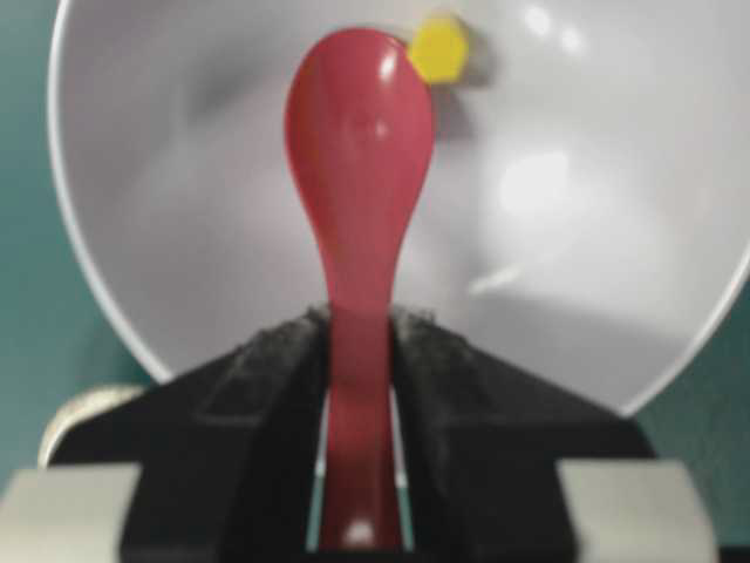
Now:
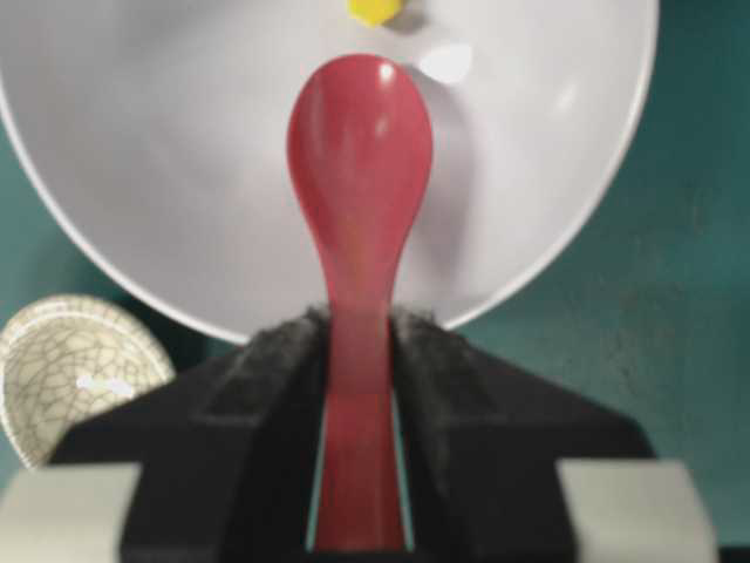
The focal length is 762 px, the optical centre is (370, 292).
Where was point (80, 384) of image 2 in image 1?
hidden
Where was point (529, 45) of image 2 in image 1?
[624, 143]
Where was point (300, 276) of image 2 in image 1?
hidden
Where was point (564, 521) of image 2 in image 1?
on the gripper
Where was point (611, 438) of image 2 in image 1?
on the gripper
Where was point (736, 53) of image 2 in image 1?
out of view
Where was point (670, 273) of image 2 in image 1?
out of view
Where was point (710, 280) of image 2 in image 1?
out of view
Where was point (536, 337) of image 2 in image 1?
hidden
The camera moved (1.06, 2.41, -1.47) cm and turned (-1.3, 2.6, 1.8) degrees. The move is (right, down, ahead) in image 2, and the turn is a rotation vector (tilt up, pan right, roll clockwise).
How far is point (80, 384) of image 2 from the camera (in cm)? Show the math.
In image 1: hidden, so can't triangulate
Depth ≈ 26.6 cm
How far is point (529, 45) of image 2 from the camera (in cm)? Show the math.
In image 1: (624, 143)
Lens distortion: small
Corrected for the turn = (624, 143) rotated by (1.3, -2.6, -1.8) degrees = (582, 120)
Disparity in y = 120 - 45 = 75 px
Pixels from centre = 120 - 292 = -172 px
Depth = (focal length * move down - pixels from centre * move ahead) / disparity = (762 * 2.41 - (-172) * (-1.47)) / 75 = (1836.42 - 252.84) / 75 = 1583.58 / 75 = 21.1 cm
